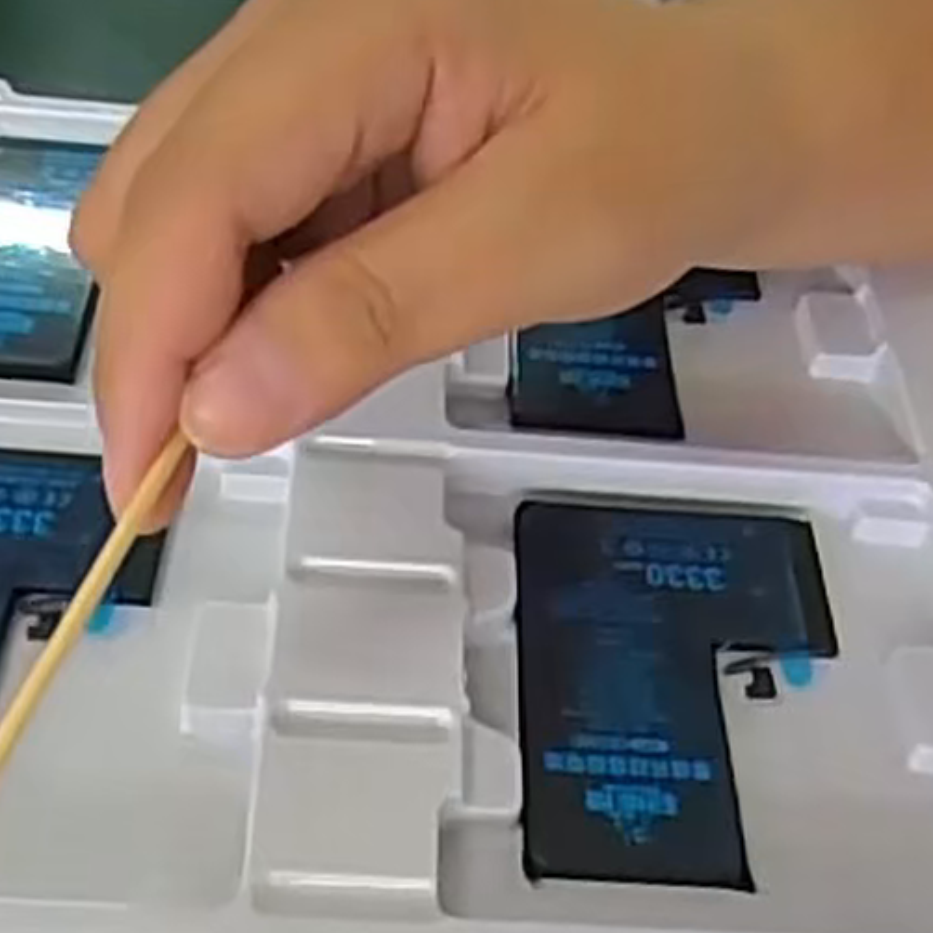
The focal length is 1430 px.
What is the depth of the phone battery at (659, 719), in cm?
26.0
